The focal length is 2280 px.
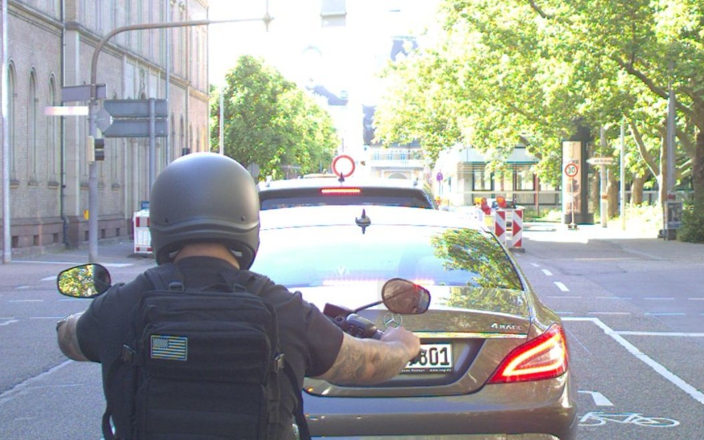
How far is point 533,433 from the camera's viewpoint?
9635 millimetres

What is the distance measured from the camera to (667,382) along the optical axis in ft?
60.0

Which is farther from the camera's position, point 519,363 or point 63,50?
point 63,50

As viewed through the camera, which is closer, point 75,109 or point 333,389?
point 333,389

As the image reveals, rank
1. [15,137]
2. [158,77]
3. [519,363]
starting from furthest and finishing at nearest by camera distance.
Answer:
[158,77] → [15,137] → [519,363]

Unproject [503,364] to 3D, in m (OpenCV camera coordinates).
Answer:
(0.65, 0.61, 9.73)

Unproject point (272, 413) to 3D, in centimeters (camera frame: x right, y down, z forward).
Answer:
(-17, 41, 491)

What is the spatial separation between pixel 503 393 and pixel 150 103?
55724 millimetres

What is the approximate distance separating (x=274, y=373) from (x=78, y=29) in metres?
55.8

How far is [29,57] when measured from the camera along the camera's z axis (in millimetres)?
48990

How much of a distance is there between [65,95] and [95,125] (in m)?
3.17

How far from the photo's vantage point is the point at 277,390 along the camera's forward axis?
4.86 metres

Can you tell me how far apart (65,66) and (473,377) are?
4899 cm

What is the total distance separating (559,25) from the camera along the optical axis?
7649 centimetres

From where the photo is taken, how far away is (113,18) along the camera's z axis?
211ft

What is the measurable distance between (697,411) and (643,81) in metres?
59.4

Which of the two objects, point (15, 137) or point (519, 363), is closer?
point (519, 363)

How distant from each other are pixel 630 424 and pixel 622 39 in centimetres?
5824

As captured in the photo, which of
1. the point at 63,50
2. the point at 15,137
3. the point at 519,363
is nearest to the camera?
the point at 519,363

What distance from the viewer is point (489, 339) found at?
9.77 m

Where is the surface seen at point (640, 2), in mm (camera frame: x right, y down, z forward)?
(8721, -6532, 68861)

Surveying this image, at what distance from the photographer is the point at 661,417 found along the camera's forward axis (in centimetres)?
1535

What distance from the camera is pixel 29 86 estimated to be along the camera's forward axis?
4899 centimetres
